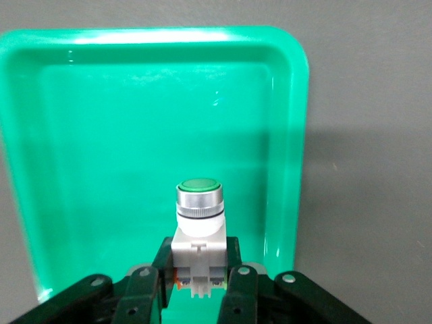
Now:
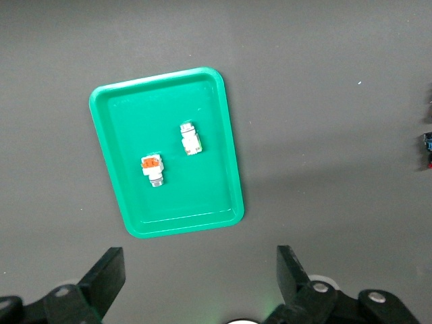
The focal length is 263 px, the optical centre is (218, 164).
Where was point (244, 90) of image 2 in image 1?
[338, 97]
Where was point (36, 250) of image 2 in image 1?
out of view
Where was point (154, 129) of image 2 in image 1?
[135, 146]
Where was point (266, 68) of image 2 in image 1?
[399, 58]
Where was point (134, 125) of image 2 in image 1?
[94, 133]
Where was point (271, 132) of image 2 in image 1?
[371, 192]
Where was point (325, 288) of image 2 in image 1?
on the gripper
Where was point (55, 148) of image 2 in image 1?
out of view
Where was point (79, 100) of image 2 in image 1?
out of view
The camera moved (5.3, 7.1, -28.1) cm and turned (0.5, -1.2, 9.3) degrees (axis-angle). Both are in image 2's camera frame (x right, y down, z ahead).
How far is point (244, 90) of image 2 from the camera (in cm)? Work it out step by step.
Same point in image 1: (338, 97)
Lens distortion: small
Without the rotation = (338, 97) rotated by (-0.5, 1.2, -9.3) degrees = (332, 80)
Parallax in x = 332 - 244 = 88 px
Pixels from centre = 332 - 218 = 114 px
Depth = (focal length * move right - pixels from centre * move ahead) / parallax = (263 * 5.3 - 114 * (-28.1)) / 88 = (1393.9 - (-3203.4)) / 88 = 4597.3 / 88 = 52.2 cm
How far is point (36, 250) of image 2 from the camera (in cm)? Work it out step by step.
Same point in image 1: out of view, so can't triangulate
Depth by eye ≈ 62.4 cm
